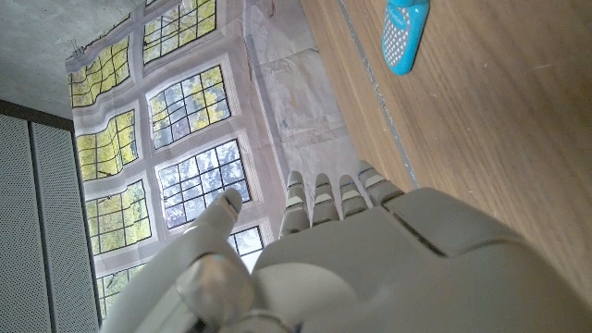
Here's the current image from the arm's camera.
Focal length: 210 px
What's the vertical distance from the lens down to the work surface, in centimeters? 11.9 cm
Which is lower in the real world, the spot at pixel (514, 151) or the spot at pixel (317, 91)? the spot at pixel (514, 151)
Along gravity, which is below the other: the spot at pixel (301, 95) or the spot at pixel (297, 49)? the spot at pixel (297, 49)
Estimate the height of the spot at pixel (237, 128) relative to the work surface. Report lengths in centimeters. 28.3 cm
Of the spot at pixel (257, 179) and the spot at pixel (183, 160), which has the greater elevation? the spot at pixel (183, 160)
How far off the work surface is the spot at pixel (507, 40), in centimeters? 0.0 cm
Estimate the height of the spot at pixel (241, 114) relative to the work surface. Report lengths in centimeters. 26.0 cm
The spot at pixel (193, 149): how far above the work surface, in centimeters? 42.7 cm
